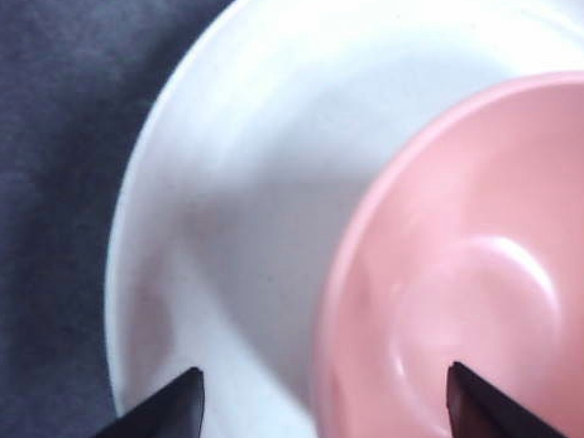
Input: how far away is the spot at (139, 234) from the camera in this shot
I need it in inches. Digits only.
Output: 5.3
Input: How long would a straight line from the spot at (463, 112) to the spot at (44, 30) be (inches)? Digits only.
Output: 4.3
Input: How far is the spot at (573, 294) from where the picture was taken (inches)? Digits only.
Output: 6.3
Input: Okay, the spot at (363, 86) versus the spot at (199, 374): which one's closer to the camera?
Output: spot at (199, 374)
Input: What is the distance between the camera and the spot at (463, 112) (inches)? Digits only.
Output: 4.6
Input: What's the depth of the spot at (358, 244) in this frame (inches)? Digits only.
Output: 4.4
